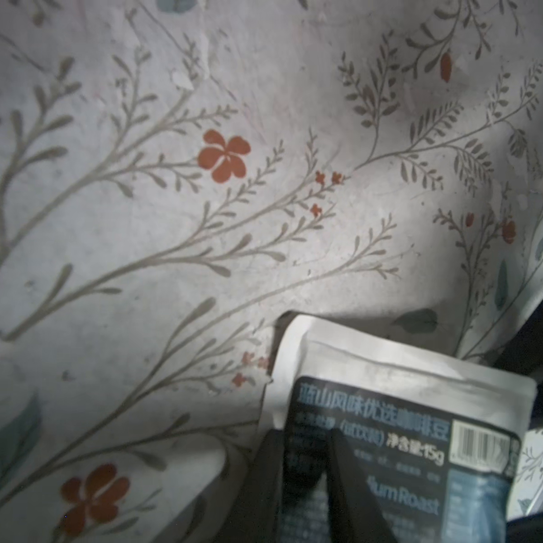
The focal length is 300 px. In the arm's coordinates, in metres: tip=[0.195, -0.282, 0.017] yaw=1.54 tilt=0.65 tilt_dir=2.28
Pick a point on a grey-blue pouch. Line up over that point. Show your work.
Grey-blue pouch: pixel (408, 422)
Going straight down, the gripper lands at: (301, 442)
Error right in the picture ≈ 0.028 m
Error up in the picture ≈ 0.007 m
Picture right, in the arm's axes = (cos(yaw), sin(yaw)) = (cos(1.54), sin(1.54)) = (0.031, 1.000)
Picture up, in the arm's axes = (-sin(yaw), cos(yaw)) = (-1.000, 0.031)
Move = error right * picture right + error up * picture up = 0.028 * (0.031, 1.000) + 0.007 * (-1.000, 0.031) = (-0.006, 0.028) m
Goal = tip + move = (0.195, -0.282) + (-0.006, 0.028) = (0.189, -0.254) m
Distance to move = sqrt((-0.006)^2 + 0.028^2) = 0.029 m
Lined up already (within 0.02 m)? 0.029 >= 0.02, so no
